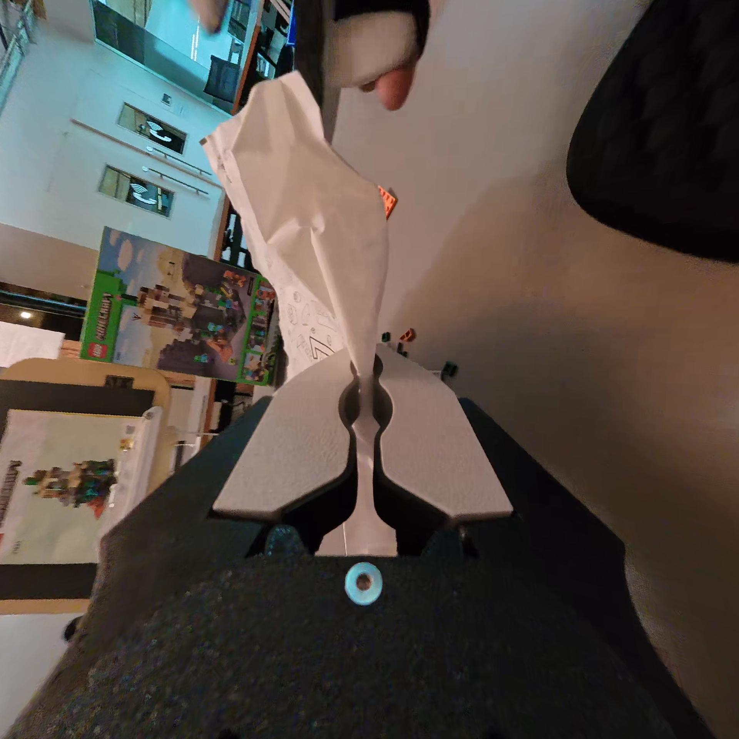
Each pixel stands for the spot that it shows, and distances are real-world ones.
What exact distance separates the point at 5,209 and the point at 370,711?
18.730ft

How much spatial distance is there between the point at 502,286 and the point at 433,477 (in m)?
0.155

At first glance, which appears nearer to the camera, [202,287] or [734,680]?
[734,680]

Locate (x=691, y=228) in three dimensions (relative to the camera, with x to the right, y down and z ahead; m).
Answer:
(0.116, -0.051, 0.112)

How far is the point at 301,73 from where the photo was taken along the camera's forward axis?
15.1cm

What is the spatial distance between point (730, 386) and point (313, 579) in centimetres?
14.7

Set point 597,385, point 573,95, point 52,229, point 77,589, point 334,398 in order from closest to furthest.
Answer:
point 334,398, point 597,385, point 573,95, point 77,589, point 52,229

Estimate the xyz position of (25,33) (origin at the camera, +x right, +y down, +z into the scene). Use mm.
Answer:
(-4215, -4116, 3800)

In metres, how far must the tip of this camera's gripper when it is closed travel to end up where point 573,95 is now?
0.185

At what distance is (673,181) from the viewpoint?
11.5 centimetres

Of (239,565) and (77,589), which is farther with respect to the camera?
(77,589)

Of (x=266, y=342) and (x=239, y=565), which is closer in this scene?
(x=239, y=565)

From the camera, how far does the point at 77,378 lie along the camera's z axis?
47.2 centimetres

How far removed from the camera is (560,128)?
175mm

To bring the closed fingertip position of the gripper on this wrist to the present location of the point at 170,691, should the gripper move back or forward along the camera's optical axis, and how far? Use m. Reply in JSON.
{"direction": "back", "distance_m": 0.105}

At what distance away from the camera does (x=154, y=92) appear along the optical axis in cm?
462.6

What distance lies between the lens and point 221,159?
0.127m

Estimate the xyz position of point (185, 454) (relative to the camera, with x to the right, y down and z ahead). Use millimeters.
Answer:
(-992, 458, 1674)

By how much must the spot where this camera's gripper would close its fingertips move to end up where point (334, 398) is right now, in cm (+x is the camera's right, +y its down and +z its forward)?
(-0.9, 1.8, -5.0)

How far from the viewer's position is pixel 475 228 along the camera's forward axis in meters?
0.215

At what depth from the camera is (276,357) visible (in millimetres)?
561

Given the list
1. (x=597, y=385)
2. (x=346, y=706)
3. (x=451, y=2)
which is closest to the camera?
(x=346, y=706)

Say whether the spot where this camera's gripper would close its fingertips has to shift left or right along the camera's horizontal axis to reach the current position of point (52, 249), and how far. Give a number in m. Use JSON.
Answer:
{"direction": "left", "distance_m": 3.916}

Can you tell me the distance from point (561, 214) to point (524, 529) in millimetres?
171

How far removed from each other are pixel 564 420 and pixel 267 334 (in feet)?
1.620

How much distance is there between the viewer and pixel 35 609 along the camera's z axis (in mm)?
407
